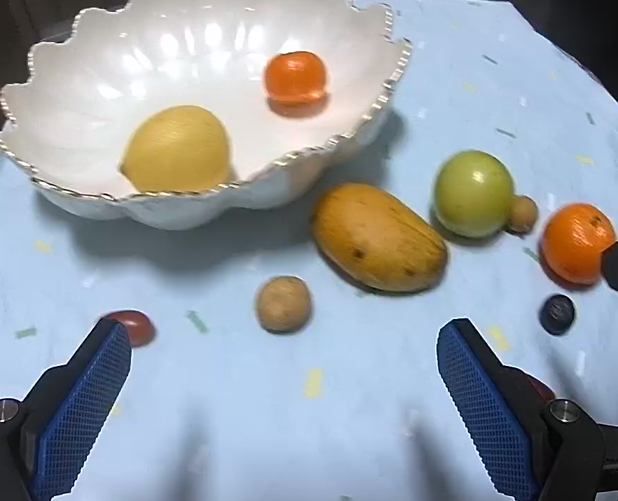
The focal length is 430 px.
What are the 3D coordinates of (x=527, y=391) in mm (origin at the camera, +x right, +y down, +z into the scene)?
(47, 32, 82)

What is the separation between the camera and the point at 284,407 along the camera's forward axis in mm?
187

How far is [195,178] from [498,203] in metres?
0.162

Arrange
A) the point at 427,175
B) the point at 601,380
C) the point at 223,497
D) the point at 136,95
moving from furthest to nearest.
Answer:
the point at 136,95, the point at 427,175, the point at 601,380, the point at 223,497

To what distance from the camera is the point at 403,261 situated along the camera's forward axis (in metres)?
0.204

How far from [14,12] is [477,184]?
2.501ft

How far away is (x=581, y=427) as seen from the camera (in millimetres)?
68

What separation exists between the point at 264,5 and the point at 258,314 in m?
0.283

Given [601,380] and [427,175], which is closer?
[601,380]

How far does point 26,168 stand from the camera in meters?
0.198

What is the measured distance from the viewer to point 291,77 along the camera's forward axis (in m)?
0.277

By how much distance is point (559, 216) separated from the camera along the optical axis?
210 mm

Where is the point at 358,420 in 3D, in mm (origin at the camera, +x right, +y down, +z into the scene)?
(23, 77, 182)

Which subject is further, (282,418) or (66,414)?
(282,418)

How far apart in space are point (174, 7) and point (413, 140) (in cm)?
24.8

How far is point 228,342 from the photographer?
20.7 cm

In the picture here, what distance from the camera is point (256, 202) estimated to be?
0.212 metres

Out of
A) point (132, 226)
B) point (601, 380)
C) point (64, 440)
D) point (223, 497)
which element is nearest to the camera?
point (64, 440)

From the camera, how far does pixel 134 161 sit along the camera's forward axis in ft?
0.694

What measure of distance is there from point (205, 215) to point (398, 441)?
0.458ft

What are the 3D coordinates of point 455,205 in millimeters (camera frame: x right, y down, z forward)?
(78, -23, 218)

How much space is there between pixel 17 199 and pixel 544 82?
0.448 meters
